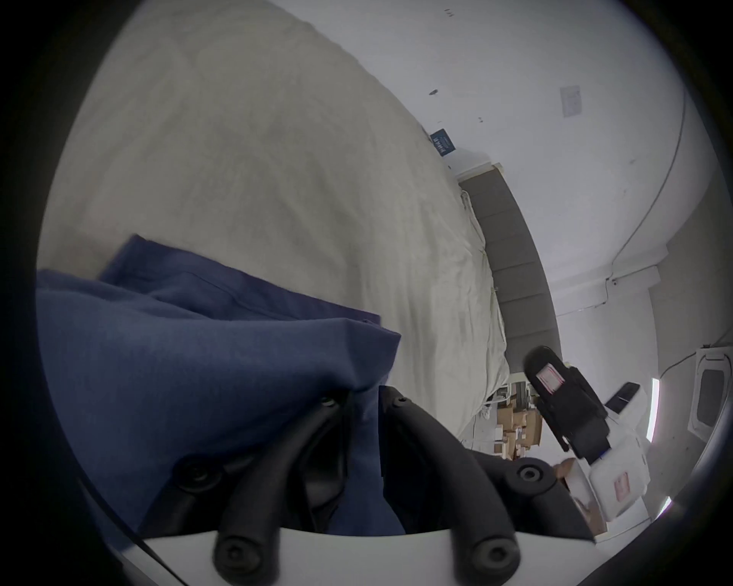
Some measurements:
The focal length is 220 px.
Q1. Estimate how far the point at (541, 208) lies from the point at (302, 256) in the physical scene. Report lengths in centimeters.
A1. 221.2 centimeters

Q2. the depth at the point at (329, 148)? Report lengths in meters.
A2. 0.188 meters

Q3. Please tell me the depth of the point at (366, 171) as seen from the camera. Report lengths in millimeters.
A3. 238 millimeters

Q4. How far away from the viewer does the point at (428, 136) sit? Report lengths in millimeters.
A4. 907 millimeters

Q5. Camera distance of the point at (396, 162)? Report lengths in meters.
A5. 0.336 meters

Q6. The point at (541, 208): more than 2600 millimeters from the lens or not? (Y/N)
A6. N

